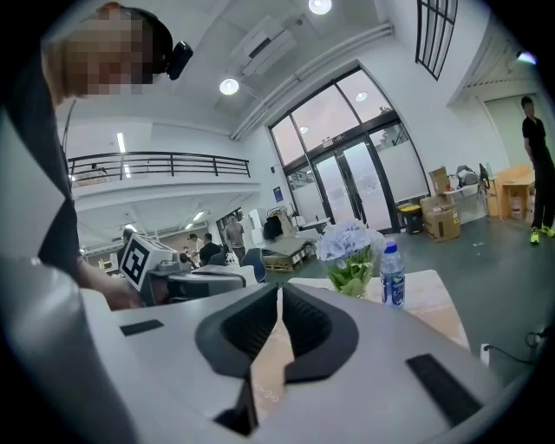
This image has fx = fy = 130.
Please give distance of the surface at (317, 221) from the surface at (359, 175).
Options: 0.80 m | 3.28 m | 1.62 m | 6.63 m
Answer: 1.62 m
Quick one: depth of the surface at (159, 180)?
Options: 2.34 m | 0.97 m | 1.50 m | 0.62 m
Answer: 2.34 m
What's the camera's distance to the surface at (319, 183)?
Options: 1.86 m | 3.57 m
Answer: 3.57 m
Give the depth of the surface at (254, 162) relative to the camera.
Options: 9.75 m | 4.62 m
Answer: 4.62 m
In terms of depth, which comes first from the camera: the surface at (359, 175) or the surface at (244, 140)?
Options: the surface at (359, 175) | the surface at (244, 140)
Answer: the surface at (359, 175)
